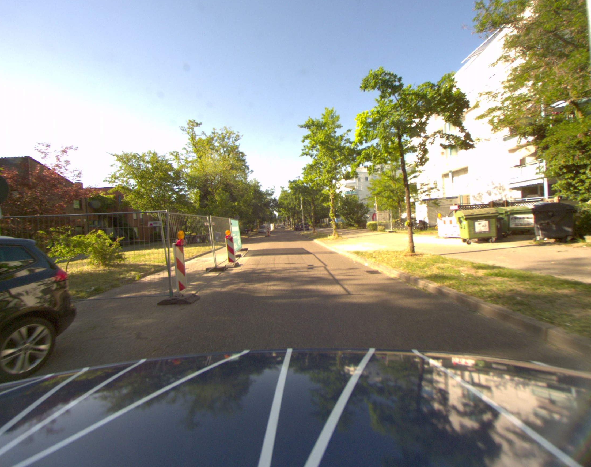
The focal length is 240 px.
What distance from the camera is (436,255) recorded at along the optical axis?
9310mm

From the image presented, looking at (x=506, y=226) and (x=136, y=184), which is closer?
(x=506, y=226)

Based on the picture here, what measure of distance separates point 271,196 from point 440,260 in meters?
63.1

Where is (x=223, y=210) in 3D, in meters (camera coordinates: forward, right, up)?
(23.56, -7.12, 2.28)

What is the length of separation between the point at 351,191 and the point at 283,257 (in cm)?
6925

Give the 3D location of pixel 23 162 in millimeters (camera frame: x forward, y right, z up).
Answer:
(20109, -23383, 6072)

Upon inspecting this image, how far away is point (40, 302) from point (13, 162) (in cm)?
2810

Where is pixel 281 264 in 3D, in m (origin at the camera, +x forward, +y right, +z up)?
(9.86, -0.58, -1.27)

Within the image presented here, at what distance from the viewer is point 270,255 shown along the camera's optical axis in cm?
1291

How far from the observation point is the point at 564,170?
11469mm

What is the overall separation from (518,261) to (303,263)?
678 cm

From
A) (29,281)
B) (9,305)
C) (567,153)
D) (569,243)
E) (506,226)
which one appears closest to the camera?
(9,305)

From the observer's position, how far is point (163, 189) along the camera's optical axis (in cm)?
2317

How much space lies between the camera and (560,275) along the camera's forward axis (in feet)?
18.5

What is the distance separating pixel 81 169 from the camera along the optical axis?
8065 mm

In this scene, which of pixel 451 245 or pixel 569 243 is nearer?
pixel 569 243

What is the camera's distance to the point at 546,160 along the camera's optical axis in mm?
10093

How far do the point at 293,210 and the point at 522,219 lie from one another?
196 ft

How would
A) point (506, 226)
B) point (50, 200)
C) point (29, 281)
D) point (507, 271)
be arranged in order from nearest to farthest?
point (29, 281), point (507, 271), point (50, 200), point (506, 226)

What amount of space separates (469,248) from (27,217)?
15453 millimetres

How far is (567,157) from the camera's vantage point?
9.25m

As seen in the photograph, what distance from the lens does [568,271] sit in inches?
232

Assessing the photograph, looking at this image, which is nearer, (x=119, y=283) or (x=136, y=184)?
(x=119, y=283)
